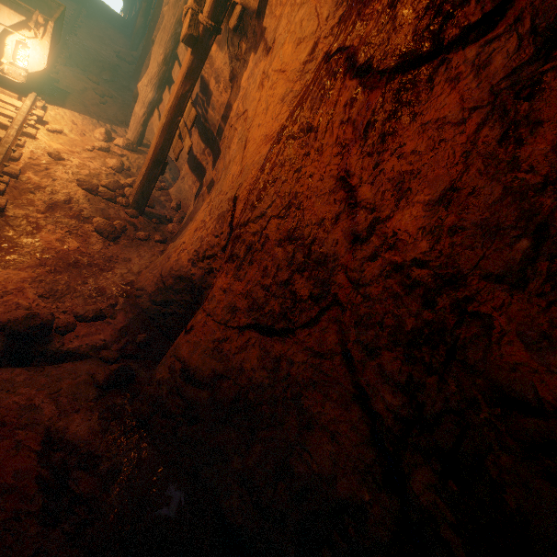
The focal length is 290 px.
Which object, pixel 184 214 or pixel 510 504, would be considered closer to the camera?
pixel 510 504

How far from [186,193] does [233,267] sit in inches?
159

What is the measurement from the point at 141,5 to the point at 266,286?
1590 cm

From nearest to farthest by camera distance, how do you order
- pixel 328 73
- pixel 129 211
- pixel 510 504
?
pixel 510 504 → pixel 328 73 → pixel 129 211

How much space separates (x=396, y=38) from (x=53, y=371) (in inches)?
146

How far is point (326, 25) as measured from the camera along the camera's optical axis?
239 centimetres

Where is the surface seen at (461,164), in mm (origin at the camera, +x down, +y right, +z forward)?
(-493, 790, 1263)

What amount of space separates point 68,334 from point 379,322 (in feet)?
10.4

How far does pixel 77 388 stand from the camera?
8.63 feet

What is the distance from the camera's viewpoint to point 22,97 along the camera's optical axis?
17.5ft

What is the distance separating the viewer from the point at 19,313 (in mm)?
2820

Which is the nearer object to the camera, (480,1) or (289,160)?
(480,1)

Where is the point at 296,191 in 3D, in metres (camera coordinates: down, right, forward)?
(-0.66, 0.14, 2.24)

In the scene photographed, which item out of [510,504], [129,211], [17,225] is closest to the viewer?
[510,504]

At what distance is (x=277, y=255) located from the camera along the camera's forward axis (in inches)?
89.6

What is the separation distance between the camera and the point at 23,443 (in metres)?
2.13

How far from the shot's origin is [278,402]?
212 centimetres

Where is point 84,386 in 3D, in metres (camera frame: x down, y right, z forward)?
(0.97, -1.75, 2.65)

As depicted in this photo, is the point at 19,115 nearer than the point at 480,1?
No

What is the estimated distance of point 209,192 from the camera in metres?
4.44

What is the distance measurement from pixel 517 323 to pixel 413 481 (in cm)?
92

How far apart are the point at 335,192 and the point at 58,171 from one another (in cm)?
475

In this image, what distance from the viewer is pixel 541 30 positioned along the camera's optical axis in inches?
43.9
